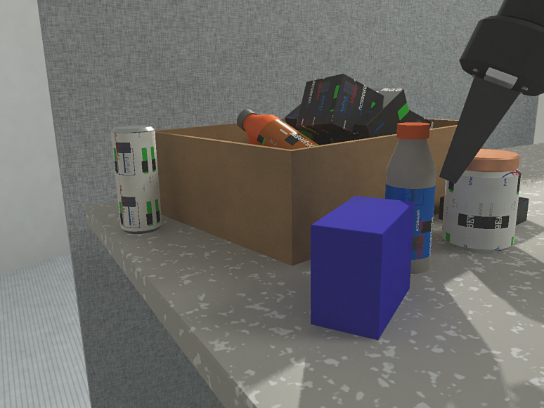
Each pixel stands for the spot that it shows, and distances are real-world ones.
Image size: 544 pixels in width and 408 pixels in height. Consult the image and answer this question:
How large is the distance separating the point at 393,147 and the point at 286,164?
0.17 m

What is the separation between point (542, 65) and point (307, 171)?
0.22m

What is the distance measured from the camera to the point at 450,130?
0.66 meters

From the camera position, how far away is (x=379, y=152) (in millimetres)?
566

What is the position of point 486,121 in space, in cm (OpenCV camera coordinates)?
(17.9, -6.9, 40.3)

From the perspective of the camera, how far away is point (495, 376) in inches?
12.28

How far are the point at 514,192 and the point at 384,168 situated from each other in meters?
0.14

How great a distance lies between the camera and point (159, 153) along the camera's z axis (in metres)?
0.67

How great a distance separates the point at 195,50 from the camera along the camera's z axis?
0.98 meters

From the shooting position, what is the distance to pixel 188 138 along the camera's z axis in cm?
60.9

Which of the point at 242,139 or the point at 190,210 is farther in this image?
the point at 242,139

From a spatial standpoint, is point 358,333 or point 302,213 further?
point 302,213

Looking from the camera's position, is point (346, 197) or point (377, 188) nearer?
point (346, 197)

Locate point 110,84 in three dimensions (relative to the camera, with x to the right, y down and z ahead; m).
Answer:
(-0.306, -0.227, 0.913)

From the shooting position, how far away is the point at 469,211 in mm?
518

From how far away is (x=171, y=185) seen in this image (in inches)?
26.21

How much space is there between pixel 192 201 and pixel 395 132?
298 mm
